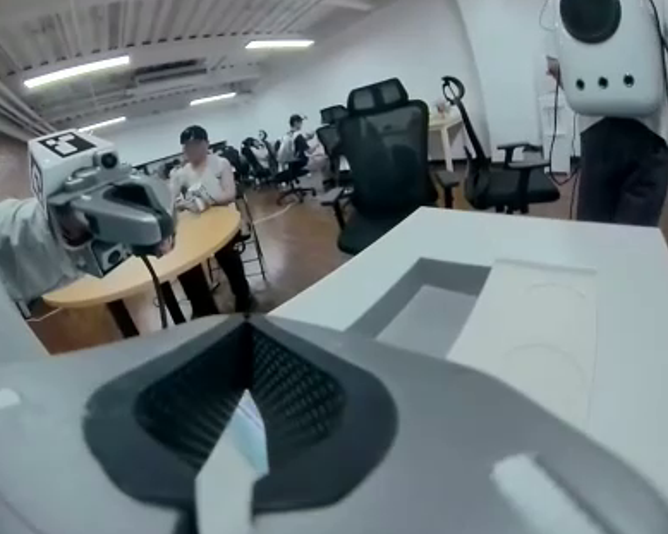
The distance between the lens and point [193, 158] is 1.28 metres.
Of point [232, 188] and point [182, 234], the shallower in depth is point [182, 234].
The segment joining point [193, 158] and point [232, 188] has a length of 0.31 metres.
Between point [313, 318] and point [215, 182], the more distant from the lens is point [215, 182].
